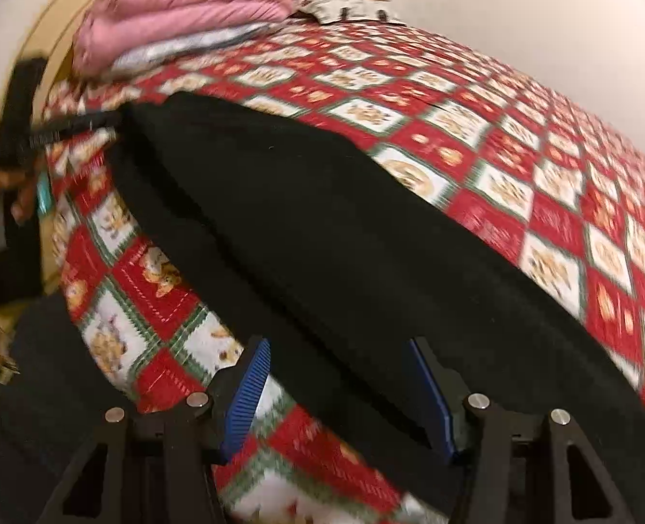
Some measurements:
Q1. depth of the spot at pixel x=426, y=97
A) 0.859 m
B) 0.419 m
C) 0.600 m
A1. B) 0.419 m

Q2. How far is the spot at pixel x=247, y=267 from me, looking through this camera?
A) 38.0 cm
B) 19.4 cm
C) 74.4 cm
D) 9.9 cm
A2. B) 19.4 cm

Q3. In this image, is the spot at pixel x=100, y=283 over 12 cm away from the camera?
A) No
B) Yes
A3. B) Yes

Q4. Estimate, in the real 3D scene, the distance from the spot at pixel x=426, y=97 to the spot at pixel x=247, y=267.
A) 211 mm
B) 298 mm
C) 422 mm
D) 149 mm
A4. C) 422 mm

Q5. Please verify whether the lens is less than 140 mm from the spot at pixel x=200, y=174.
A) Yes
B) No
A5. B) No

